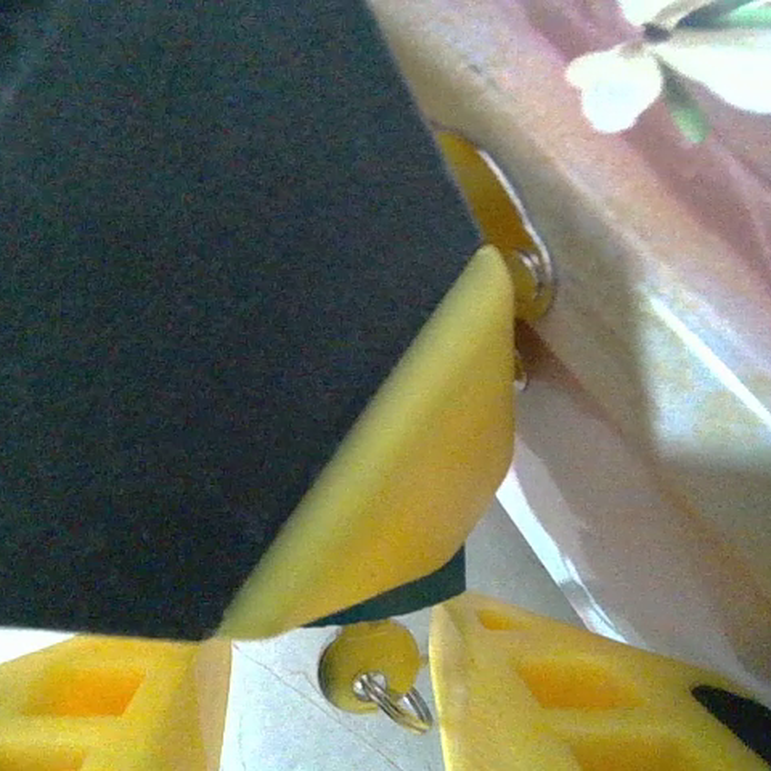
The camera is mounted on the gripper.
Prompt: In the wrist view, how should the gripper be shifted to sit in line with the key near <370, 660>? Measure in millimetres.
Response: 6 millimeters to the right, then 4 millimeters down

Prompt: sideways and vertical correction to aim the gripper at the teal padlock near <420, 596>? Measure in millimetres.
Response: 11 millimeters to the right, then 14 millimeters up

